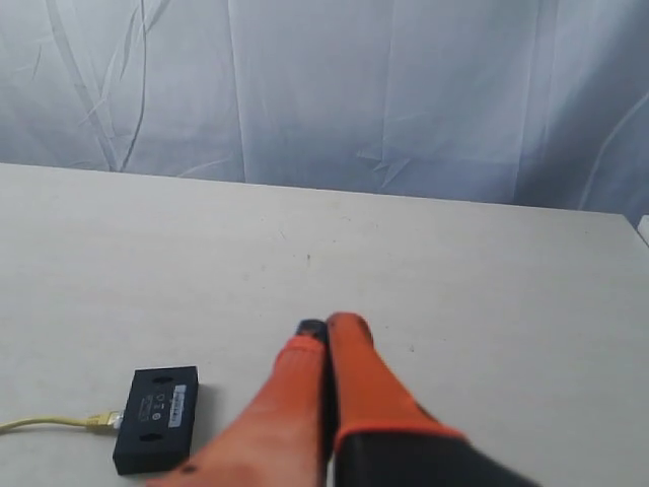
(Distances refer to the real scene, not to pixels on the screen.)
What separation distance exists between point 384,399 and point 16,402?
464mm

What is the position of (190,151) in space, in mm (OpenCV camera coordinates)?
(-244, -127, 918)

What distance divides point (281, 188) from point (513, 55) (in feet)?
1.342

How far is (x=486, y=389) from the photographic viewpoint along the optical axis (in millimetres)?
486

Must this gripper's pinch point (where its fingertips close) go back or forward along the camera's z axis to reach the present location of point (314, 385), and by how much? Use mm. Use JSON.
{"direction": "back", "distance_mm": 33}

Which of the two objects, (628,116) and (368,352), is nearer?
(368,352)

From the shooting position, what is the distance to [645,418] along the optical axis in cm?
46.8

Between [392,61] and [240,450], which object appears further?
[392,61]

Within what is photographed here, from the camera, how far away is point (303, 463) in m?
0.063

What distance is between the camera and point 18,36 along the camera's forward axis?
847 mm

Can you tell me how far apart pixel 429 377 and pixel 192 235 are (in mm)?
361

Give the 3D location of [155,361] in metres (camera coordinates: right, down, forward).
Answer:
(-0.163, 0.137, 0.489)

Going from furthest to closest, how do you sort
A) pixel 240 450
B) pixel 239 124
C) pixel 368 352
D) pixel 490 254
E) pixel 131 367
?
pixel 239 124, pixel 490 254, pixel 131 367, pixel 368 352, pixel 240 450

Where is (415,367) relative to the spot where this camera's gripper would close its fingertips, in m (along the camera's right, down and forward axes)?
(0.091, 0.114, 0.383)

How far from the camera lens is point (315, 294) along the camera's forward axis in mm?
589

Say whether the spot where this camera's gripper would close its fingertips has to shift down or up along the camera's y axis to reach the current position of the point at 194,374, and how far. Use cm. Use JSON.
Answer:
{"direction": "down", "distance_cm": 10.0}

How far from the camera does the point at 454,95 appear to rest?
0.803 m

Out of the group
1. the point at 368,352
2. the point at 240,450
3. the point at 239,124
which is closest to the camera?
the point at 240,450

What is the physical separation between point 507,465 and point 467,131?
0.549 meters

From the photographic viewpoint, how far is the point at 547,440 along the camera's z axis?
0.441 metres

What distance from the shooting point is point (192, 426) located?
1.345ft

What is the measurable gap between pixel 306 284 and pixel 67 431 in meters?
0.285

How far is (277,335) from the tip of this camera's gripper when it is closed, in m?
0.421

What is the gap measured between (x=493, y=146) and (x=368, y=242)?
308 mm

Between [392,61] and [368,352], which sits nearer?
[368,352]

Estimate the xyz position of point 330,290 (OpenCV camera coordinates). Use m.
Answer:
(0.008, 0.084, 0.598)

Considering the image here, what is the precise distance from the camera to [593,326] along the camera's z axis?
0.575 metres
